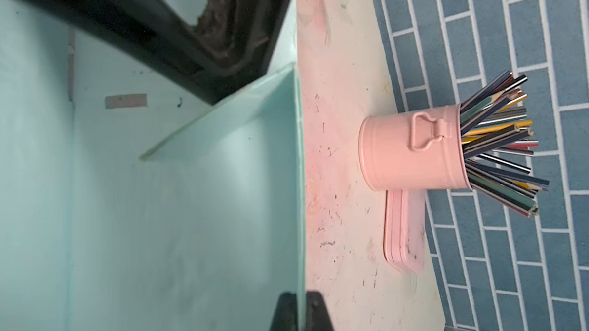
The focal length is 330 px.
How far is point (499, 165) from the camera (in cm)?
40.0
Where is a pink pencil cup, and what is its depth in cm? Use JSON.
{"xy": [408, 145], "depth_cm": 38.1}
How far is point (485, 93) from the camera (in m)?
0.36
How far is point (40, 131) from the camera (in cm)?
14.2
